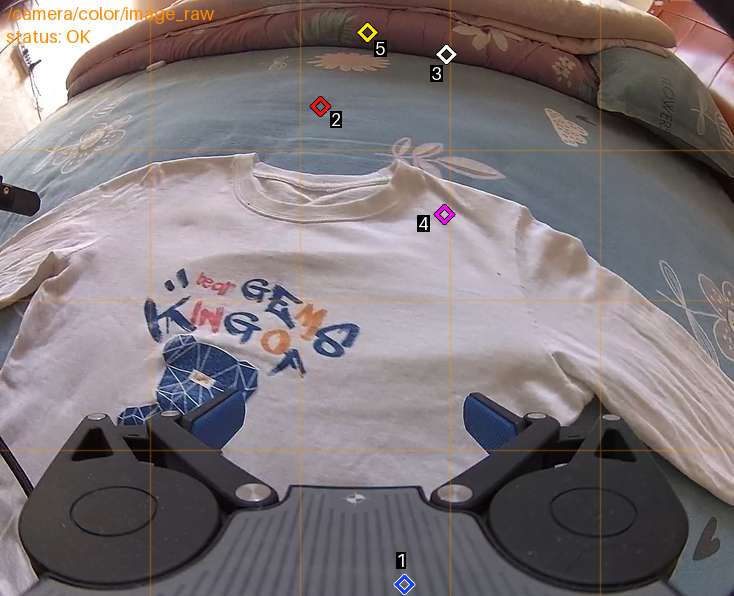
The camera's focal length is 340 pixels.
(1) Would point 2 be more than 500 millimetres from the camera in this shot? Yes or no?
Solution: No
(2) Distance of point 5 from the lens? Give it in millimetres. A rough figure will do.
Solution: 544 millimetres
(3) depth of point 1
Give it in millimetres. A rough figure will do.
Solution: 36 millimetres
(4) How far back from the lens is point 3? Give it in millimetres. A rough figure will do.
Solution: 539 millimetres
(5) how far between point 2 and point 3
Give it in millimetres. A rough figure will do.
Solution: 395 millimetres
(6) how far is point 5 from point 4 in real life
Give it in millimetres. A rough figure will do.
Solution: 602 millimetres
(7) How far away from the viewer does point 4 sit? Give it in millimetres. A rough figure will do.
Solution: 252 millimetres
